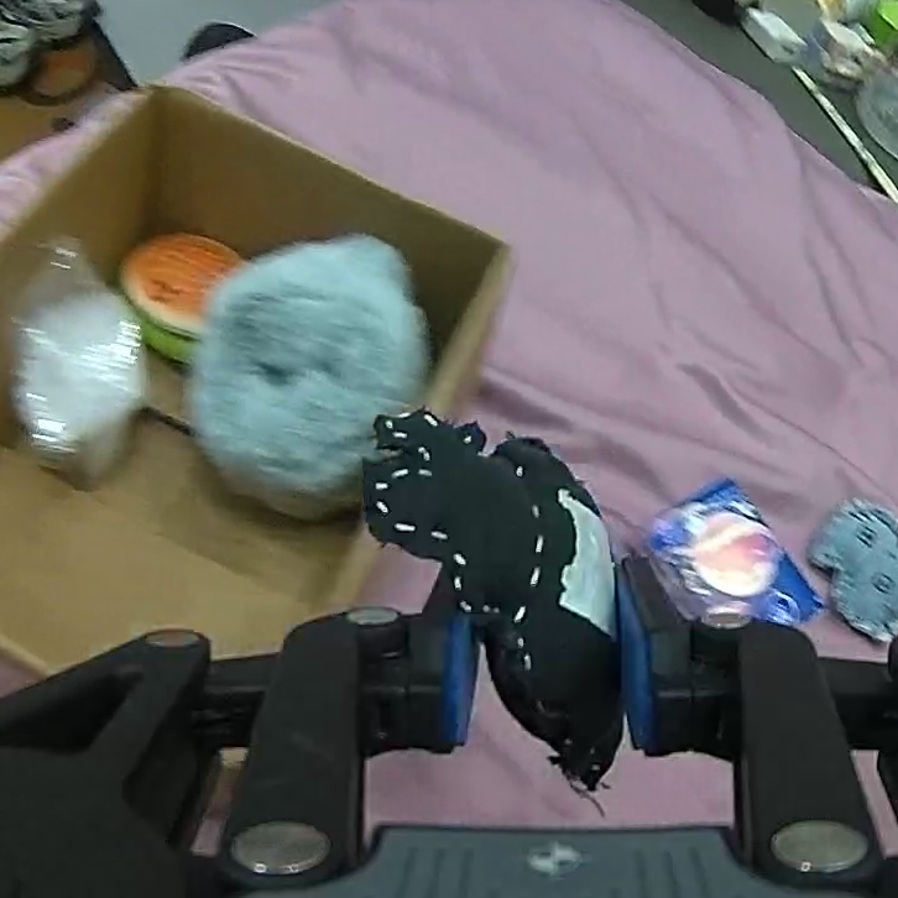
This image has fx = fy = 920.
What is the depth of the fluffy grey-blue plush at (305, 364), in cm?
31.9
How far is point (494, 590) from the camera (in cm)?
12.7
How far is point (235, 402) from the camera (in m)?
0.289
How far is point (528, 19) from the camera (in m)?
0.560
